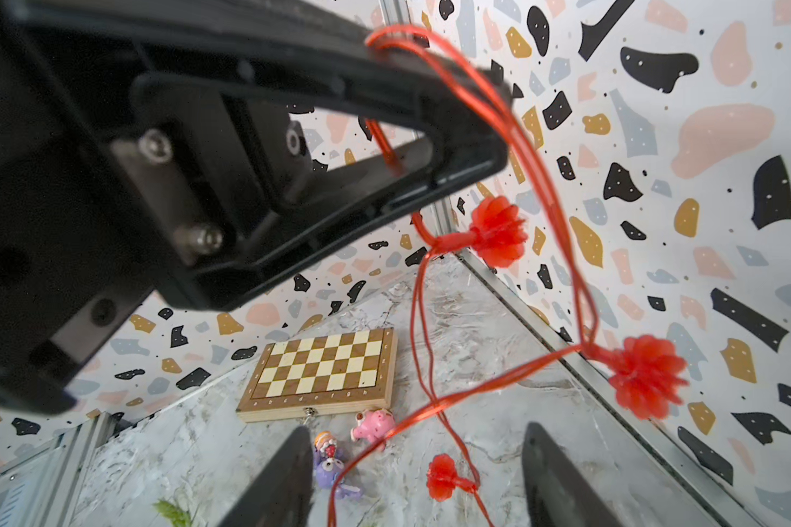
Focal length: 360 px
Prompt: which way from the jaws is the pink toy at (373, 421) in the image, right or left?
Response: left

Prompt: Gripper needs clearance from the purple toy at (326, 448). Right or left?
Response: right

